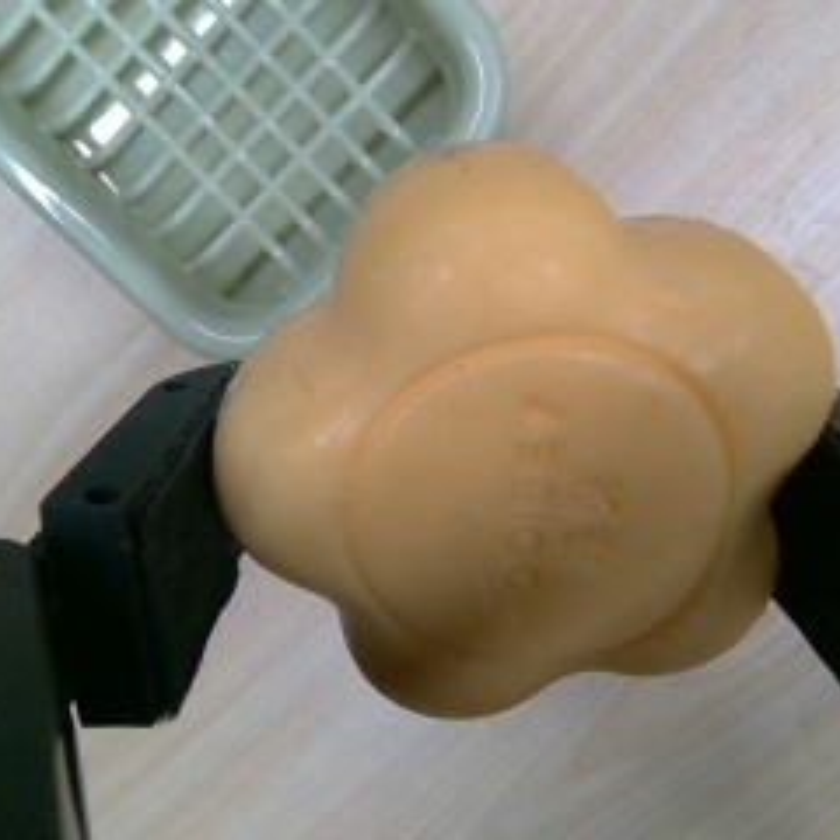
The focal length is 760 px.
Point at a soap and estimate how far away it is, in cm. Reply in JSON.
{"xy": [523, 428], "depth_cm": 7.2}
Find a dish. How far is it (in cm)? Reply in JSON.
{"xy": [208, 141], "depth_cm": 16.9}
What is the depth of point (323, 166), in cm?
16.9
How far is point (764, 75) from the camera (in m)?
0.170
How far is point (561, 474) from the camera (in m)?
0.074
